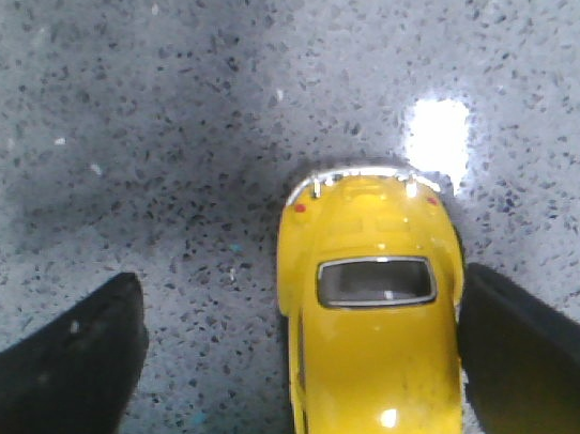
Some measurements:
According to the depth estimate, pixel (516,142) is 134 mm from the camera.
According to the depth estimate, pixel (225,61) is 132 mm from the camera.
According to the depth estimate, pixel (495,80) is 130 mm from the camera.
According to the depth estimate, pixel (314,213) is 125 mm from the camera.
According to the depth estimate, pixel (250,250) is 144 mm from the camera.
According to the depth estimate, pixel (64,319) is 91 mm from the camera.
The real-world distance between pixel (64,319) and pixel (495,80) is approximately 110 mm.
